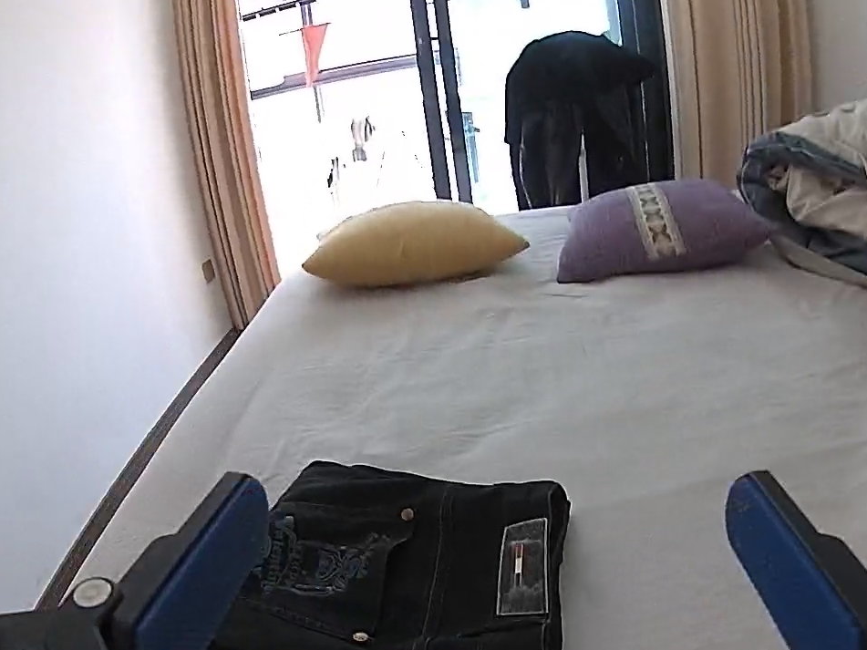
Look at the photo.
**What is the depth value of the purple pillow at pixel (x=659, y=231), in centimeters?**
Somewhere near 102.1 cm.

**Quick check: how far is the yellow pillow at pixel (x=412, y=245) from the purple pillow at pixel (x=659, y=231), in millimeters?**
Close to 462 mm.

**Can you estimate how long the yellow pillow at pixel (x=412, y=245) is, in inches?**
About 15.7 in, I think.

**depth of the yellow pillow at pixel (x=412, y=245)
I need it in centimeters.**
Around 103.9 cm.

